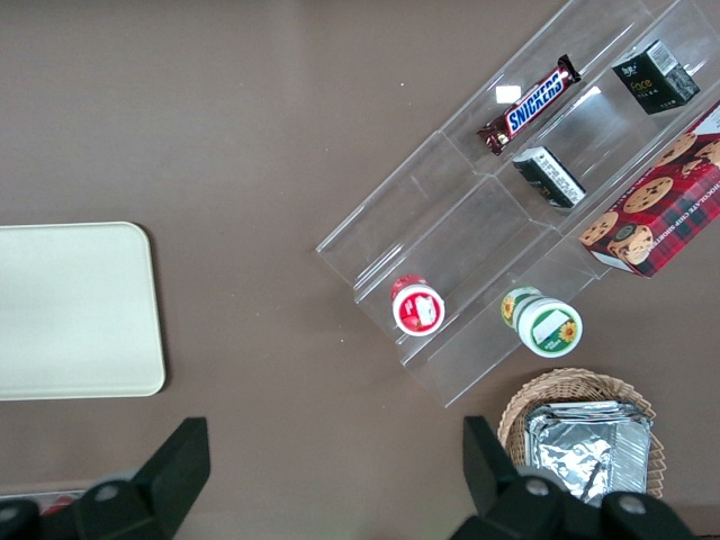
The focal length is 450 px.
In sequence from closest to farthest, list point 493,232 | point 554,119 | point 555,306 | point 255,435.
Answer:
point 555,306
point 554,119
point 493,232
point 255,435

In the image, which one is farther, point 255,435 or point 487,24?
point 255,435

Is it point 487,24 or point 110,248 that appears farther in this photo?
point 110,248

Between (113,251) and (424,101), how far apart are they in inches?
18.60

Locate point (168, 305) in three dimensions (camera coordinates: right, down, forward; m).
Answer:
(-0.284, 0.055, 0.640)

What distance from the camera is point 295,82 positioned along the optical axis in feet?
1.909

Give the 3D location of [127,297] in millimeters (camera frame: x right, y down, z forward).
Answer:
(-340, 44, 638)

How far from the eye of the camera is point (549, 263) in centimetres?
57.0

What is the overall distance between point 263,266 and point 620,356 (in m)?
0.519

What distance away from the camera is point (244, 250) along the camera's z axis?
623mm

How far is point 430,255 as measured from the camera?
0.615 metres

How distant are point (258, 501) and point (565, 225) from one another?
59.6 centimetres

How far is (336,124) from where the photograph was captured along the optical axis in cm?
58.9

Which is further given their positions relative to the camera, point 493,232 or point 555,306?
point 493,232

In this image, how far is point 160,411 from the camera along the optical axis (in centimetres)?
67.2

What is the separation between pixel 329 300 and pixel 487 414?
29.0 cm

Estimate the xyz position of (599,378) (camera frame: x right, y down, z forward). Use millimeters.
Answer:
(317, 153, 613)

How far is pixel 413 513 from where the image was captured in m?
0.683

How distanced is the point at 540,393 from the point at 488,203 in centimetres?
27.4

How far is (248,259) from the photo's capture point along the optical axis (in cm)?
62.5

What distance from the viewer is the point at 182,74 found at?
0.584 meters

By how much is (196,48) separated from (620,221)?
542 millimetres

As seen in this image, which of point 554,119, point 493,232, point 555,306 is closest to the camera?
point 555,306
